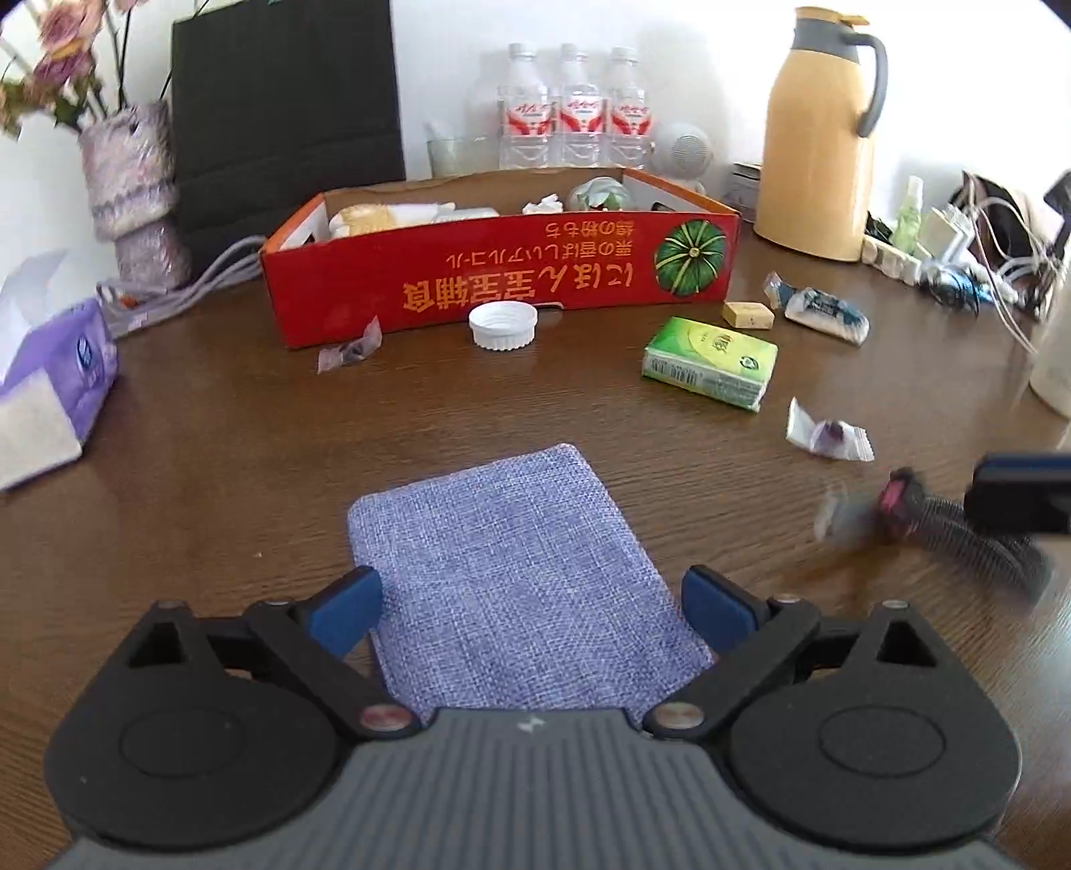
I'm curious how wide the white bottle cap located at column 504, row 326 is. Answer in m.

0.039 m.

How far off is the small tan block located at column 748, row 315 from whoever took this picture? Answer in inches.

12.2 in.

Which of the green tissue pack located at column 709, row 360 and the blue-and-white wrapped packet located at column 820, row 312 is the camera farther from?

The blue-and-white wrapped packet.

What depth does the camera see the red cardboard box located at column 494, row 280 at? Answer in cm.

30.4 cm.

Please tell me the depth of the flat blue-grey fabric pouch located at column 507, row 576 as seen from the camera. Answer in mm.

160 mm.

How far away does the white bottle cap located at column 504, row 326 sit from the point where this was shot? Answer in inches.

11.0 in.

